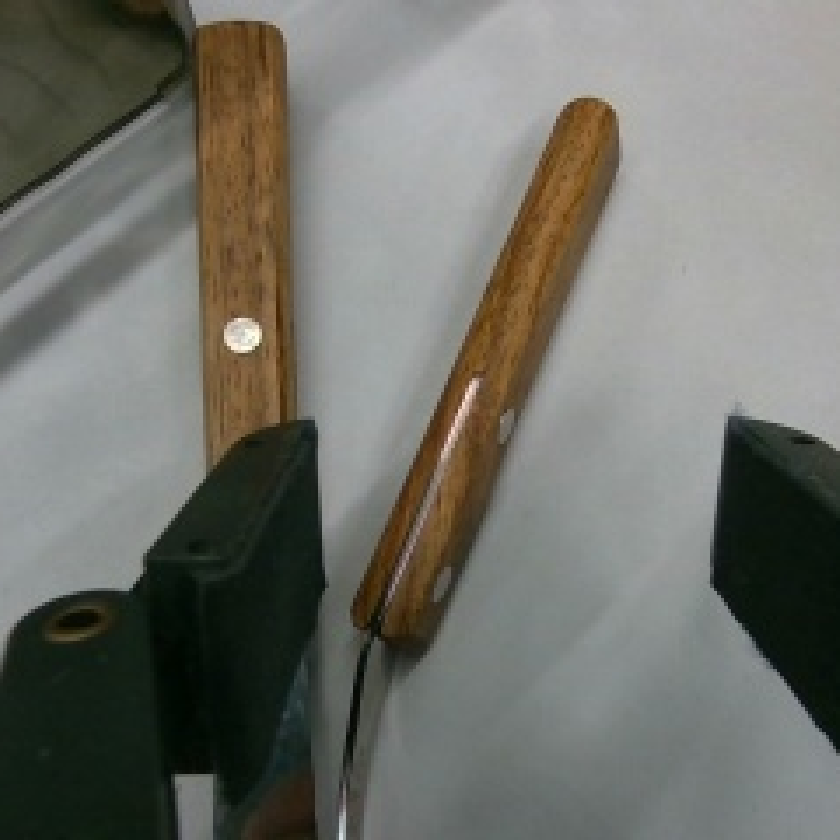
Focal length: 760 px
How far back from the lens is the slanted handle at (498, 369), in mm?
~119 millimetres
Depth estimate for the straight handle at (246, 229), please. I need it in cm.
~12.6 centimetres
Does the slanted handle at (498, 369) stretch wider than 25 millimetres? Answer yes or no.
no
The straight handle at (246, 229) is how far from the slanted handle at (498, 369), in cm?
~4.8 centimetres
